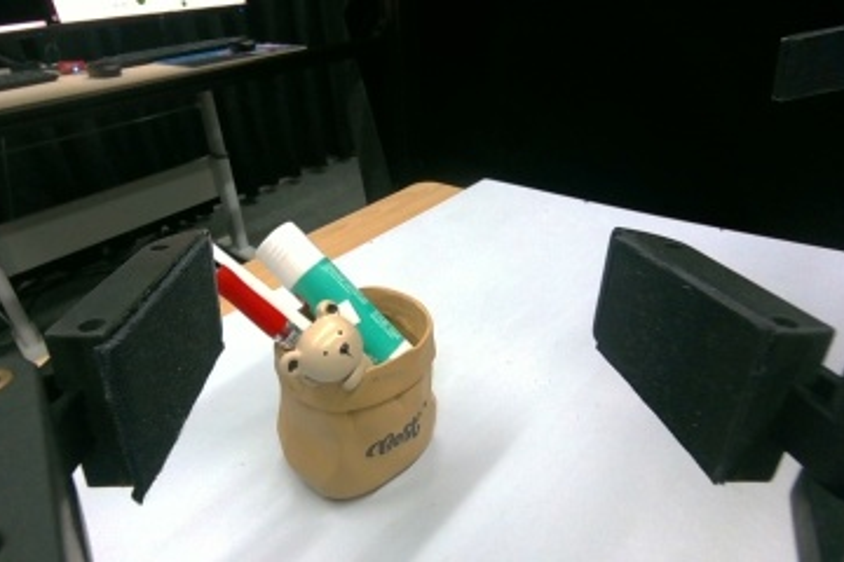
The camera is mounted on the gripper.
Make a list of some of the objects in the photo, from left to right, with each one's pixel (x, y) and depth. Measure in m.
- black computer mouse: [97, 69]; 1.194 m
- black keyboard: [132, 59]; 1.324 m
- red pen: [230, 286]; 0.219 m
- green glue stick: [289, 254]; 0.247 m
- brown bear pen holder: [348, 439]; 0.229 m

